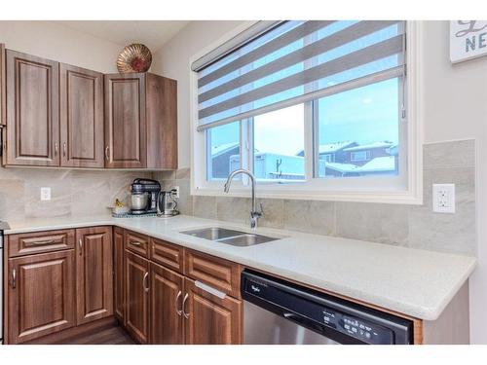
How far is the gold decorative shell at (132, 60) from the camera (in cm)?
268.4
